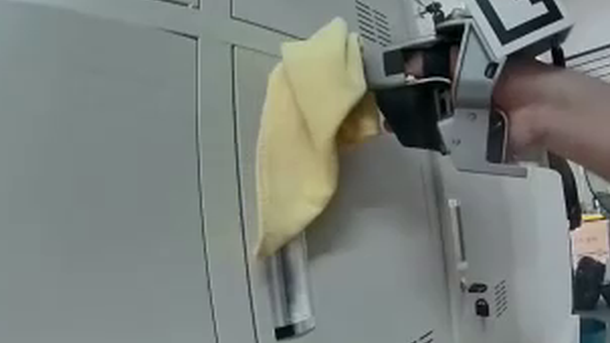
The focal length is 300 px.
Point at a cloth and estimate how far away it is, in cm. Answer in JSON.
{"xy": [303, 126], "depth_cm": 24.0}
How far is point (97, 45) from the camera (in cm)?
16.9
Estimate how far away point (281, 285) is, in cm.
24.6
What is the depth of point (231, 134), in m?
0.233
